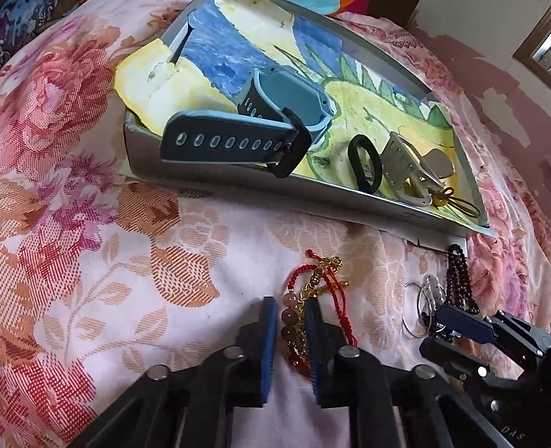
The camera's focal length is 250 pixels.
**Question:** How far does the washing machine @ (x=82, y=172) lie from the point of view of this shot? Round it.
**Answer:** not in the image

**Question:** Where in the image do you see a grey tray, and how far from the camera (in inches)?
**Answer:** (x=253, y=186), 5 in

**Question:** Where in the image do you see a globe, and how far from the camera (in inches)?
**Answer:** not visible

